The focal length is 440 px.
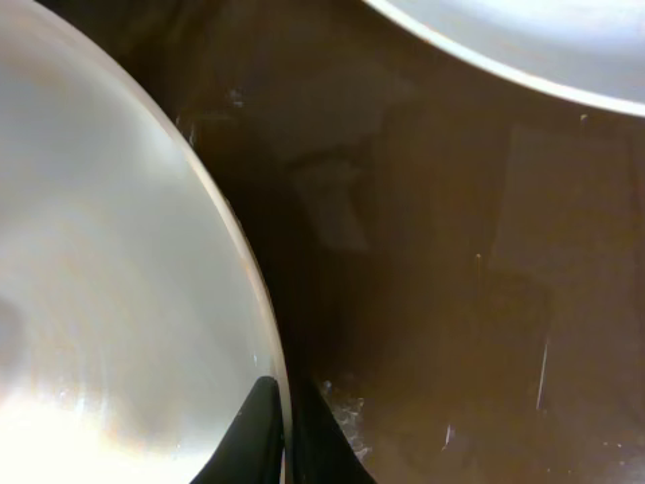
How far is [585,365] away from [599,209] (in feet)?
0.103

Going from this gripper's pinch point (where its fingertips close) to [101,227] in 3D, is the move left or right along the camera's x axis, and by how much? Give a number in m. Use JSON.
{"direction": "left", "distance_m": 0.043}

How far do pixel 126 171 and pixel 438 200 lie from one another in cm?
6.8

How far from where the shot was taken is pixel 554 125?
0.085m

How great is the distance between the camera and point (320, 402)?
79 millimetres

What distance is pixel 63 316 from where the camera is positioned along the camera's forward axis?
0.104m

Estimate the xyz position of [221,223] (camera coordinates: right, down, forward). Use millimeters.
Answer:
(-22, -4, 94)

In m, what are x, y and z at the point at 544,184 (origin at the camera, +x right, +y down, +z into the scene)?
(0.042, -0.011, 0.087)

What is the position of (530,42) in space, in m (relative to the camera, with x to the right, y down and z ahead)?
(0.036, -0.035, 0.078)

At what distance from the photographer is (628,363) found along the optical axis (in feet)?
0.297

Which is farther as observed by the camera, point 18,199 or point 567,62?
point 18,199

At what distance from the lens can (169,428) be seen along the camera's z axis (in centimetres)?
10.4

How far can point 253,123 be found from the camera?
0.311 ft

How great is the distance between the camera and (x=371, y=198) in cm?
9.3

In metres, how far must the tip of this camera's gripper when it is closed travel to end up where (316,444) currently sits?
0.031

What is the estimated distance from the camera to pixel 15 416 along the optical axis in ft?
0.366

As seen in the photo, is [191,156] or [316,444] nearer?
[316,444]

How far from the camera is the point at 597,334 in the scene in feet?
0.297

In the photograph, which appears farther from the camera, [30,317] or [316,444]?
[30,317]

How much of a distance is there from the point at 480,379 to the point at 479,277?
23mm

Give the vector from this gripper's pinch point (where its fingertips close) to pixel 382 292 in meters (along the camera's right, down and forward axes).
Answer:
(0.021, -0.023, 0.002)

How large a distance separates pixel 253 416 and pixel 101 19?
93mm

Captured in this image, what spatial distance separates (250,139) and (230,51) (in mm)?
19

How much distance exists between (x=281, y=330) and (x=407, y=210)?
3.9 centimetres
